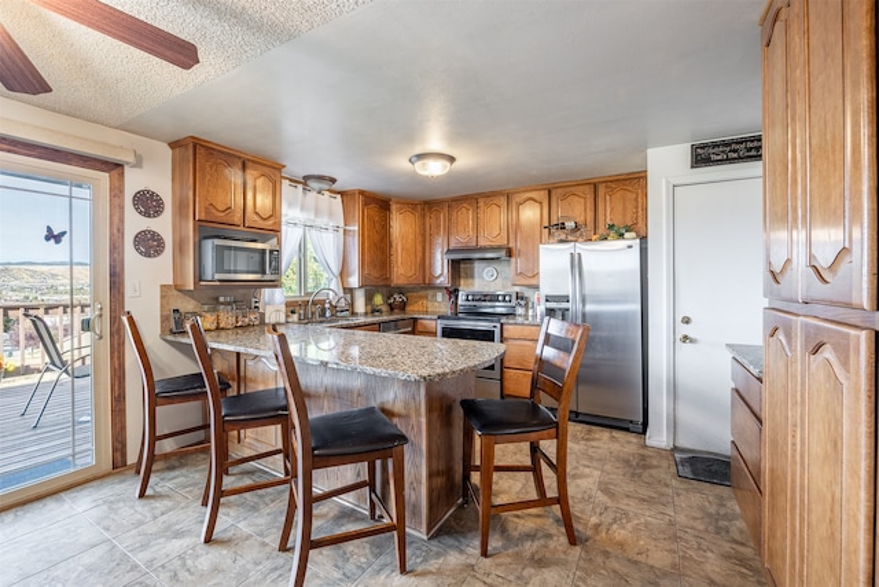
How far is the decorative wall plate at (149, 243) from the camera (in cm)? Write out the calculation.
Opposite edges: (132, 244), (165, 244)
Actual span ≈ 23.7 cm
Span in pixels = 165 - 132 = 33 px
Focal length ≈ 390 px
Depth = focal length × actual span / span in pixels = 390 × 23.7 / 33 = 280.1 cm
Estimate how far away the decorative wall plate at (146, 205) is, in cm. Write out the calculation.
Opposite edges: (131, 203), (164, 203)
Actual span ≈ 23.8 cm
Span in pixels = 164 - 131 = 33 px
Depth = focal length × actual span / span in pixels = 390 × 23.8 / 33 = 281.3 cm
